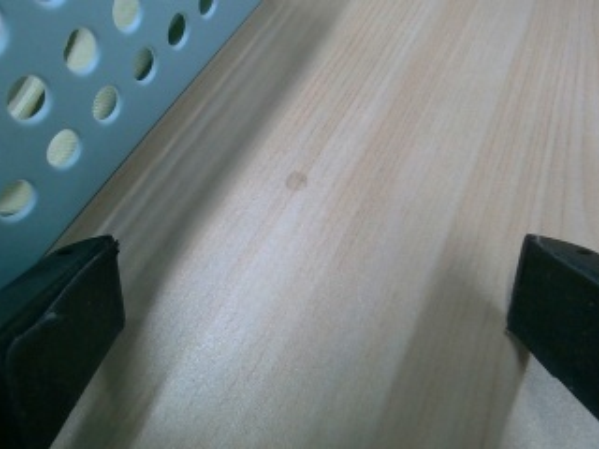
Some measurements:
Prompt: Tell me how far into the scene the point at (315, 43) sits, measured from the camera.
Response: Around 0.144 m

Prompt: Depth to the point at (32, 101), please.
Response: Around 0.088 m

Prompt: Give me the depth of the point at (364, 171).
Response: Around 0.120 m

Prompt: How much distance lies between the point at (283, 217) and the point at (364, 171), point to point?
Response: Around 0.028 m

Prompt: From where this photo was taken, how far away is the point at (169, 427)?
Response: Around 0.086 m

